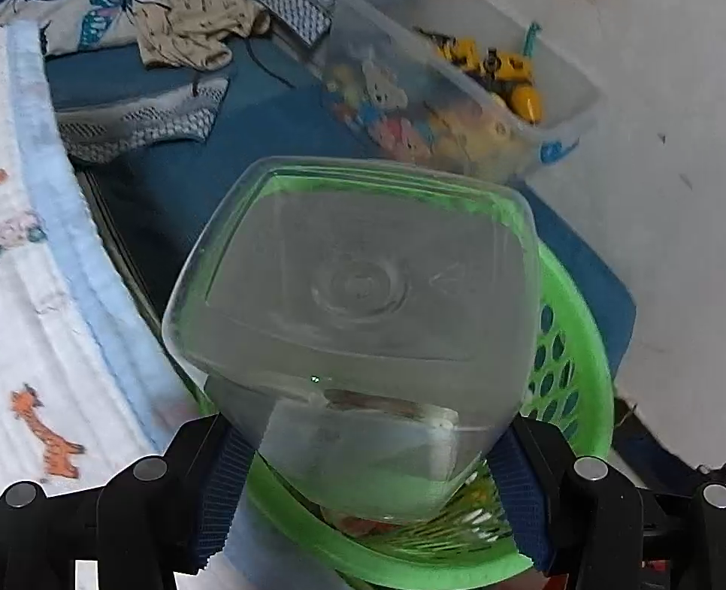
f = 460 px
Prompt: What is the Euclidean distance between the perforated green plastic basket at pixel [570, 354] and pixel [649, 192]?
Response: Going straight from the perforated green plastic basket at pixel [570, 354] to pixel [649, 192] covers 59 cm.

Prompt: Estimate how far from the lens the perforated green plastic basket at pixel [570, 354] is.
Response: Seen from the camera, the perforated green plastic basket at pixel [570, 354] lies at a depth of 31 cm.

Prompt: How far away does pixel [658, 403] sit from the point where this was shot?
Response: Relative to the camera, pixel [658, 403] sits at a depth of 89 cm.

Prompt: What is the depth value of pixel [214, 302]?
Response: The camera sees pixel [214, 302] at a depth of 8 cm.

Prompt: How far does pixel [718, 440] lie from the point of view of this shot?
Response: The camera sees pixel [718, 440] at a depth of 79 cm.

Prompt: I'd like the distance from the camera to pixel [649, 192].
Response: Pixel [649, 192] lies at roughly 71 cm from the camera.

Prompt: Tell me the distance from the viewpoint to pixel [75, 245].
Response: Relative to the camera, pixel [75, 245] sits at a depth of 22 cm.

